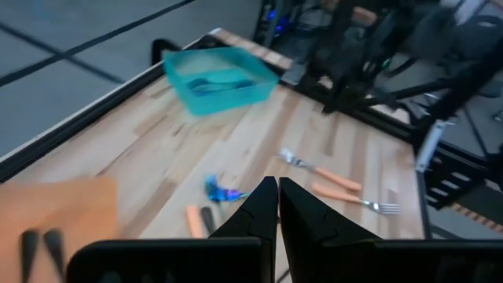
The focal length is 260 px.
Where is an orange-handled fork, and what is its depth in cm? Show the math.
Location: (287, 156)
Edges: (280, 152), (359, 190)
Span in the image = √((359 - 280)² + (190 - 152)²) = 88 px
Actual span ≈ 19.9 cm
Distance = focal length × actual span / span in the image = 260 × 19.9 / 88 = 58.8 cm
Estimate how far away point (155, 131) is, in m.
0.541
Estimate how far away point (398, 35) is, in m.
0.414
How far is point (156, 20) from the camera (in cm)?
260.5
